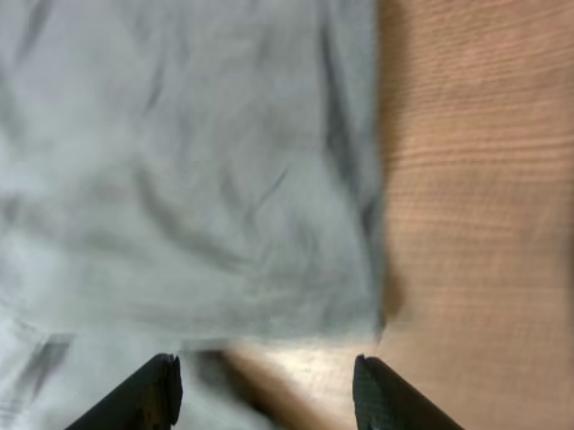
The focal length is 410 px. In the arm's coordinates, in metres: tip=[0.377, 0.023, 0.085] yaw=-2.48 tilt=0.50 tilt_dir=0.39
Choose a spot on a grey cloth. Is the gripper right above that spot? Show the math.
Grey cloth: pixel (123, 159)
Spot straight below the gripper: (370, 248)
Error right in the picture ≈ -0.145 m
Error up in the picture ≈ 0.028 m
Picture right, in the arm's axes = (cos(yaw), sin(yaw)) = (cos(-2.48), sin(-2.48)) = (-0.789, -0.614)
Picture up, in the arm's axes = (-sin(yaw), cos(yaw)) = (0.614, -0.789)
Move = error right × picture right + error up × picture up = -0.145 × (-0.789, -0.614) + 0.028 × (0.614, -0.789) = (0.132, 0.067) m
New position = tip + move = (0.377, 0.023) + (0.132, 0.067) = (0.509, 0.090) m
Distance to move = √(0.132² + 0.067²) = 0.148 m
Lined up (within 0.02 m)? 0.148 ≥ 0.02, so no
